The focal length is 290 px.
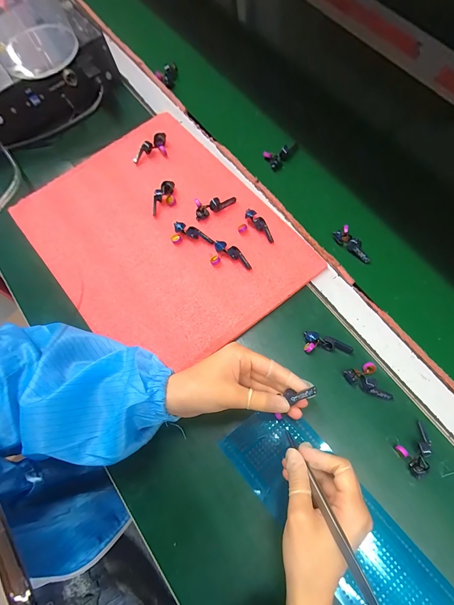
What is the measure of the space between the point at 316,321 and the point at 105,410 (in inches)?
9.26

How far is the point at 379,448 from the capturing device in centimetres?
24.7

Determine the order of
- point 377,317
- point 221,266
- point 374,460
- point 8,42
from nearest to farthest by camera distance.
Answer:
1. point 374,460
2. point 377,317
3. point 221,266
4. point 8,42

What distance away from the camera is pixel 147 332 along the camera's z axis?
13.39 inches

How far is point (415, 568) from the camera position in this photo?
0.633ft

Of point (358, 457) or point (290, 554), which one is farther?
point (358, 457)

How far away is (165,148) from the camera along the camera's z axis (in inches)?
18.10

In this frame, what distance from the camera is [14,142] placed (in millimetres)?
505

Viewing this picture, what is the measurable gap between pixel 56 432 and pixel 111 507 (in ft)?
0.462

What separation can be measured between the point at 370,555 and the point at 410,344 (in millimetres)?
215

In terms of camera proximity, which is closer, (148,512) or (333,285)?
(148,512)

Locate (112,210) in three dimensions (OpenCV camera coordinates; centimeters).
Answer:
(-14.5, -10.9, 43.1)

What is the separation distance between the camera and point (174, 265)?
1.227ft

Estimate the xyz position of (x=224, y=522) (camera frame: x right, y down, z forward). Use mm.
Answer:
(-4, 218, 243)

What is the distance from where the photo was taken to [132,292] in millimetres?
368

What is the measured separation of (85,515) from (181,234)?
0.329m

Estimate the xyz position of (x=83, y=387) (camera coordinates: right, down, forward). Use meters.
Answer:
(-0.123, 0.078, 0.252)

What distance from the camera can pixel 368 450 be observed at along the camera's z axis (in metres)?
0.248

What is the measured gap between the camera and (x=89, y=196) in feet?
1.474

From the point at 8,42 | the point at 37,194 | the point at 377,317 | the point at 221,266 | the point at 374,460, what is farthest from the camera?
the point at 8,42

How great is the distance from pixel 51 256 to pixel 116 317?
0.128 metres

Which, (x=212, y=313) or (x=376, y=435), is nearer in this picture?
(x=376, y=435)

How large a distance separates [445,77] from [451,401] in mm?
515
